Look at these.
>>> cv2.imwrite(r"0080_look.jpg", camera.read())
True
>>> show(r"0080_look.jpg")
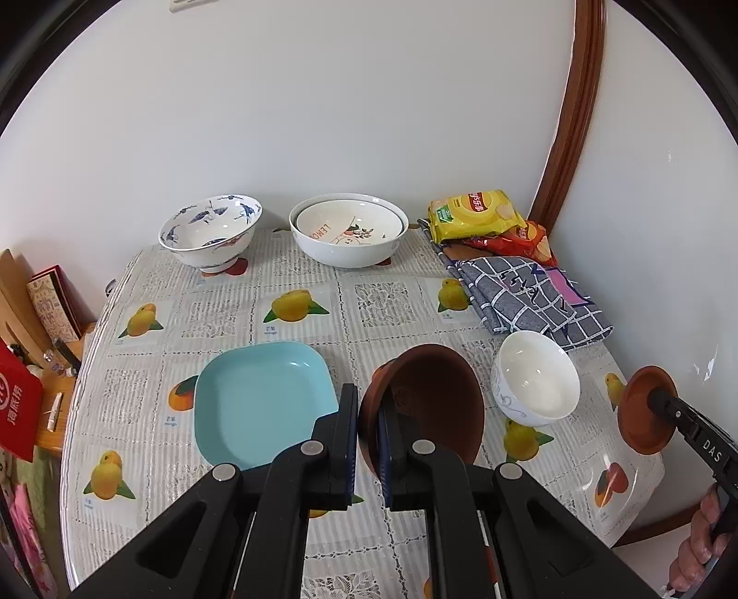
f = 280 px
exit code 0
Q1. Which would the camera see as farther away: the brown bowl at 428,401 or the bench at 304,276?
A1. the bench

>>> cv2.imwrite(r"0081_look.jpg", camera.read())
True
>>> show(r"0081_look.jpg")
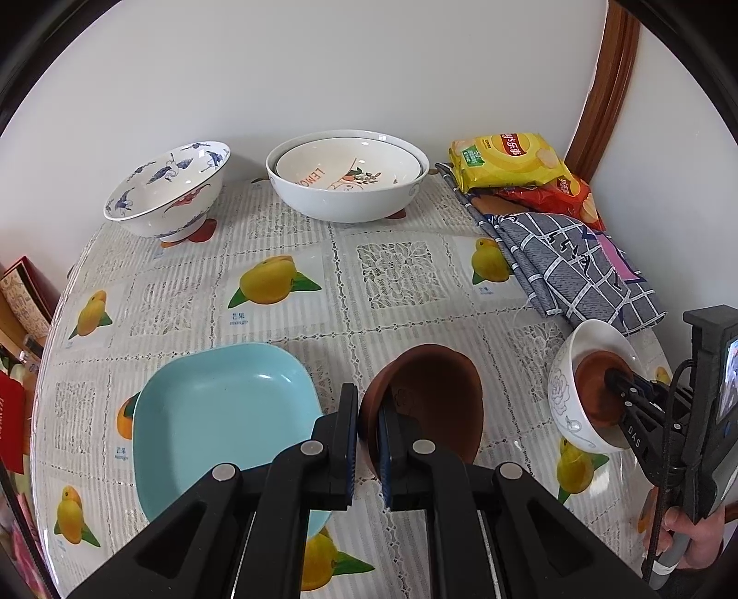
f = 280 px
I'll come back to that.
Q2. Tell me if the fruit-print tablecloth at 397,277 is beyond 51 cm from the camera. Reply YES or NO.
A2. NO

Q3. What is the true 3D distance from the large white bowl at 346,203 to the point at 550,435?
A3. 29.1 cm

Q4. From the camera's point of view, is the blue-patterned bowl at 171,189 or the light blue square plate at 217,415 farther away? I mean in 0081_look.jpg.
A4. the blue-patterned bowl

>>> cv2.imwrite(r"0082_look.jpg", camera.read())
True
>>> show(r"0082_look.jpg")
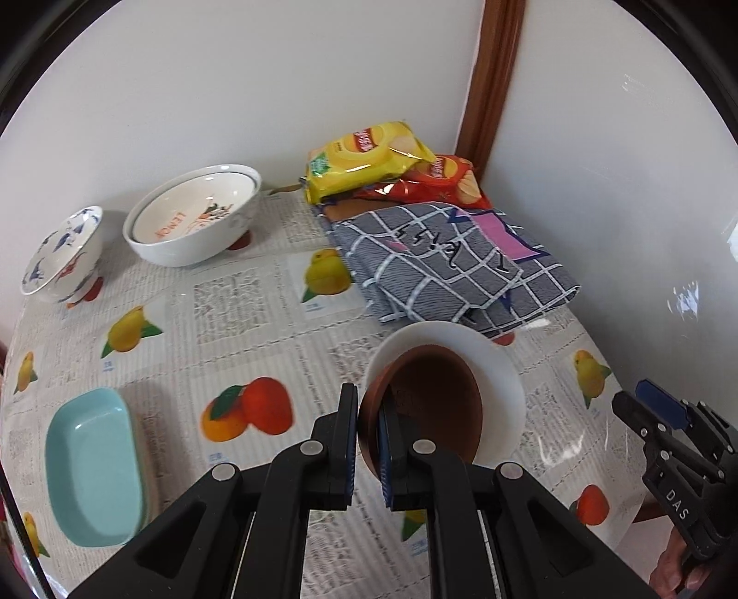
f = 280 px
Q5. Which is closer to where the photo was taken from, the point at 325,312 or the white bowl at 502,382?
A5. the white bowl at 502,382

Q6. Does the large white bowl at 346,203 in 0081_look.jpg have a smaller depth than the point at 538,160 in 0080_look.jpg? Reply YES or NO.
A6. YES

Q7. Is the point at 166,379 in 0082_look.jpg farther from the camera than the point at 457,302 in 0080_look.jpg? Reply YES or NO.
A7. NO

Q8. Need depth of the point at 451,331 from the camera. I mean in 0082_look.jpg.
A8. 21.5 cm

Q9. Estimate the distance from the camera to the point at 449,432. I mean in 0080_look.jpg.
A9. 13.2 cm

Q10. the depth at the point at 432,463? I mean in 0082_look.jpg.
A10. 7.1 cm

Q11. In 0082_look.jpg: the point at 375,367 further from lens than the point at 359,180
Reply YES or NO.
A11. NO

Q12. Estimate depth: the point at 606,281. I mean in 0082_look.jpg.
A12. 34.7 cm

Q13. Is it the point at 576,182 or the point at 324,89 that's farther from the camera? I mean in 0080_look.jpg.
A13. the point at 576,182

